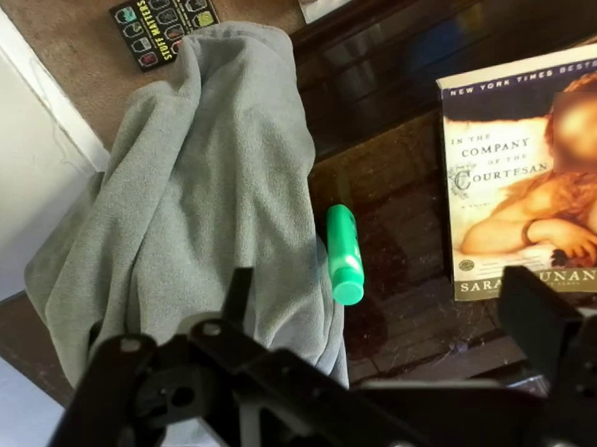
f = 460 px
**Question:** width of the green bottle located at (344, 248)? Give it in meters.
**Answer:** 0.025 m

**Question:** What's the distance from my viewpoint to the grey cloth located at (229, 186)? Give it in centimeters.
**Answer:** 37.7 cm

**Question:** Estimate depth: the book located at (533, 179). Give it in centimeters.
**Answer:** 34.9 cm

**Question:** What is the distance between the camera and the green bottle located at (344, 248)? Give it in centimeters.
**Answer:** 34.2 cm

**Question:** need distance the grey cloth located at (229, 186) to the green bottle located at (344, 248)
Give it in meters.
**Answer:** 0.109 m

